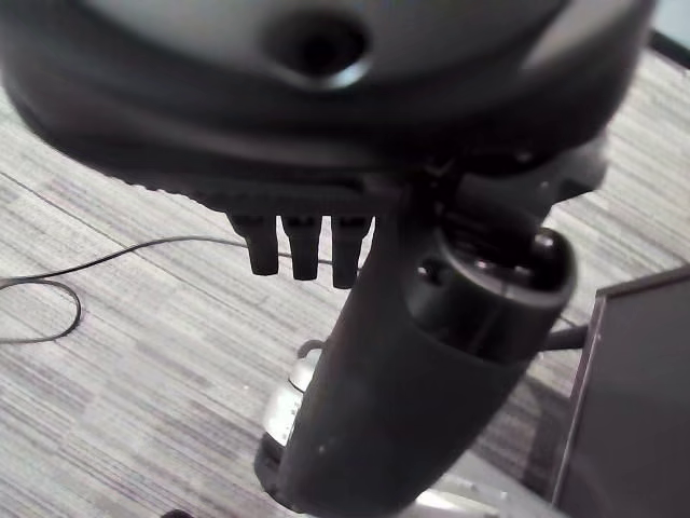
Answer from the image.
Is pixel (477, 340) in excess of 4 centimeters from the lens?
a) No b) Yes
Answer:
b
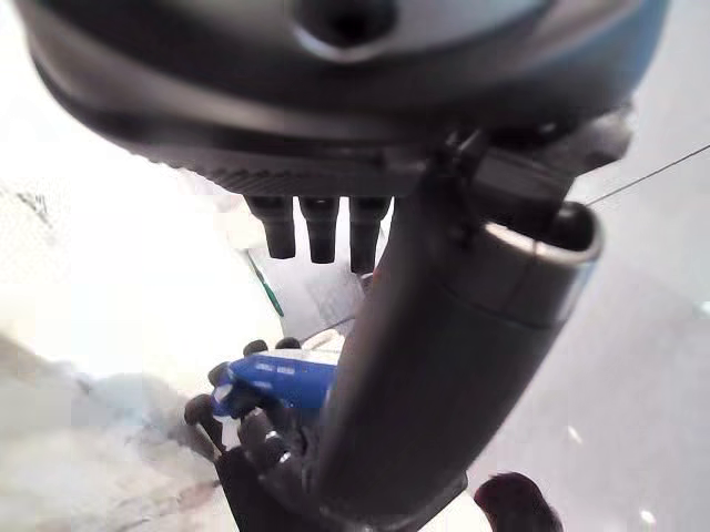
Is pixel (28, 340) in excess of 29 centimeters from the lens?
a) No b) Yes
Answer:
a
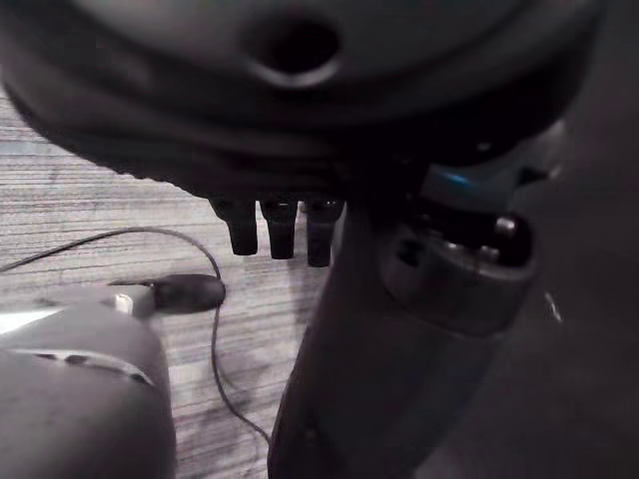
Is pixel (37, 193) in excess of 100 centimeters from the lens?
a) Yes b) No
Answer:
b
